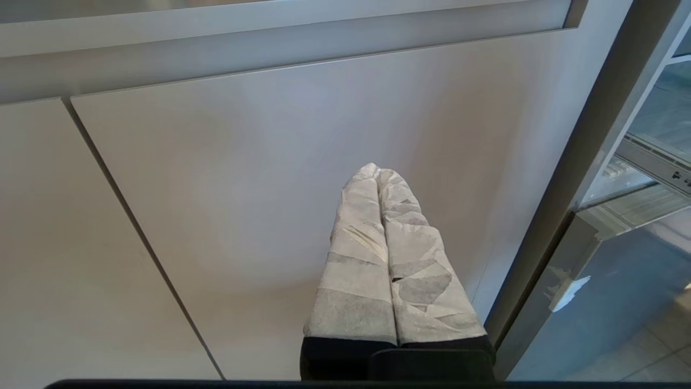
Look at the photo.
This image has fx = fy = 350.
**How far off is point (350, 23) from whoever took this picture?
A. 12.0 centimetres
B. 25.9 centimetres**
B

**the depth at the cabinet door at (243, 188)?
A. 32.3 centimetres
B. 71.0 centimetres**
A

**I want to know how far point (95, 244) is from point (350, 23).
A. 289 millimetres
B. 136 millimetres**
A

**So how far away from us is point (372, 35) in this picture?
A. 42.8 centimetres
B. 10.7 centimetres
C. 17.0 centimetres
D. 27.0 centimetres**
D

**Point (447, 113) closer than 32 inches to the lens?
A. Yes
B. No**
A

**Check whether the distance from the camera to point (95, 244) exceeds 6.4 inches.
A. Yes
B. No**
A

